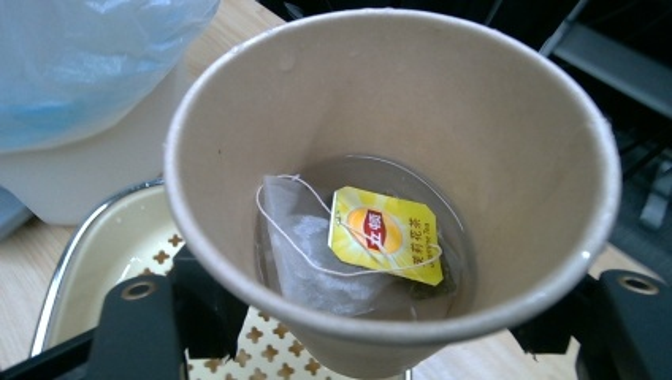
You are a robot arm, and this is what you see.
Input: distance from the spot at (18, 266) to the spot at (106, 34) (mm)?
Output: 203 mm.
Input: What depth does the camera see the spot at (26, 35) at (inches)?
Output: 6.0 in.
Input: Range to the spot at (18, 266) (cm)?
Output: 25.5 cm.
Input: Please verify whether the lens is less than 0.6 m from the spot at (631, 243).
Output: No.
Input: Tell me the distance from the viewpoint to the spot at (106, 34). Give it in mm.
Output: 168 mm.
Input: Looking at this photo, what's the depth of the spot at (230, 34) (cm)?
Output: 45.1 cm.
